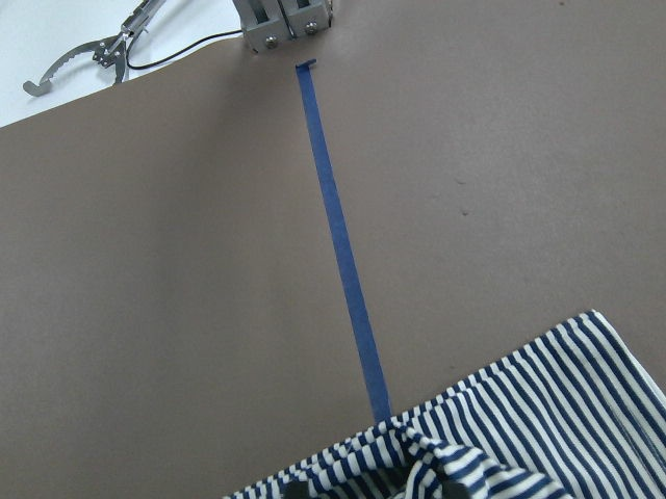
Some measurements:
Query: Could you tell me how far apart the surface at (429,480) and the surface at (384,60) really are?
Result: 0.276 m
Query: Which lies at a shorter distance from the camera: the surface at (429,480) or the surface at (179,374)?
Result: the surface at (429,480)
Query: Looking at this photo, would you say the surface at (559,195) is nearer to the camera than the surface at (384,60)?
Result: yes
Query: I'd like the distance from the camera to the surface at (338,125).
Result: 0.329 m
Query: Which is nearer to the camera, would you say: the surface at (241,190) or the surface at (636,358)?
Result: the surface at (636,358)
